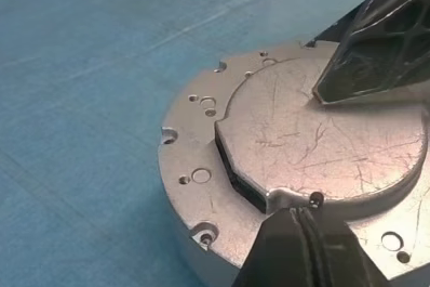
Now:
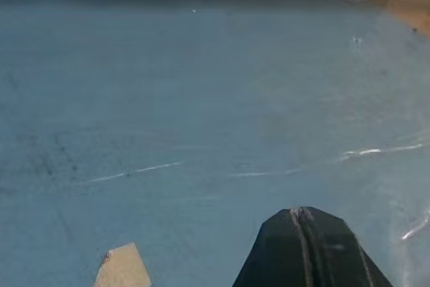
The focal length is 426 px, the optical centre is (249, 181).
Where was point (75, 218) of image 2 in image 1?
out of view
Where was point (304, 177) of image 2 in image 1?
[171, 46]
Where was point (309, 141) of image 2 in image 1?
[177, 6]
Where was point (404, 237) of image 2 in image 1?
hidden
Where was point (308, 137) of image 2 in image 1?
[175, 2]
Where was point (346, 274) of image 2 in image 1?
on the gripper
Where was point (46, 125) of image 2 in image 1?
out of view
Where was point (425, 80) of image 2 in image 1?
out of view
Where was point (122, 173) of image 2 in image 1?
out of view
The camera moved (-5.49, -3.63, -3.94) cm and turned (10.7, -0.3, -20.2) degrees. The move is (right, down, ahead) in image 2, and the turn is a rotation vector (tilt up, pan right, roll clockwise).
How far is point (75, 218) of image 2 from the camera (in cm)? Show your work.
In image 1: out of view, so can't triangulate
Estimated depth ~ 19.5 cm
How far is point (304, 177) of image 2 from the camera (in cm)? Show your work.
In image 1: (171, 46)
Lens distortion: small
Corrected for the turn = (171, 46) rotated by (-10.7, 0.3, 20.2) degrees = (212, 111)
Shift in x = 212 - 304 = -92 px
Pixels from centre = 212 - 249 = -37 px
Depth = (focal length * move right - pixels from centre * move ahead) / shift = (426 * (-5.49) - (-37) * (-3.94)) / (-92) = (-2338.74 - 145.78) / (-92) = -2484.52 / (-92) = 27.0 cm
